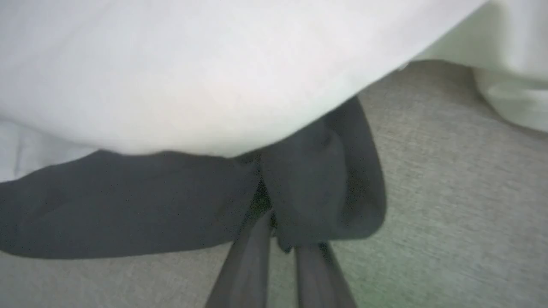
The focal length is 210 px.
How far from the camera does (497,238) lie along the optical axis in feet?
0.266

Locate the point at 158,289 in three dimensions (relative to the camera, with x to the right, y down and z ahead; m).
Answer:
(-0.059, 0.069, 0.105)

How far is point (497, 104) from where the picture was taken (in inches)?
3.39

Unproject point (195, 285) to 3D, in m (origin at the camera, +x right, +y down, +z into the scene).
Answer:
(-0.038, 0.064, 0.101)

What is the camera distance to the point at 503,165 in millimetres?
86

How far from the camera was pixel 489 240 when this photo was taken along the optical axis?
8.2 cm

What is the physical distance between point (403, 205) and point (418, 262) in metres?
0.023

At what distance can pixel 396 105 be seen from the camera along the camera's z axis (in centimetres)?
9.9

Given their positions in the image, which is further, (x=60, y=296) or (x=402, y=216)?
(x=60, y=296)

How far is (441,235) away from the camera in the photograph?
0.085m

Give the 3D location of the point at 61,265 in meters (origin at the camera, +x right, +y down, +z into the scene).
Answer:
(-0.128, 0.067, 0.120)

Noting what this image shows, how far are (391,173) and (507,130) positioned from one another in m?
0.055

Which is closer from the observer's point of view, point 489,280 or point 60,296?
point 489,280

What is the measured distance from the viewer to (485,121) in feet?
0.298

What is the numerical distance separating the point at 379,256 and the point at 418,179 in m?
0.037

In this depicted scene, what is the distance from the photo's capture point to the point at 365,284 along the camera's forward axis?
0.284ft

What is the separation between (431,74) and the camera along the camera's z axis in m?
0.099
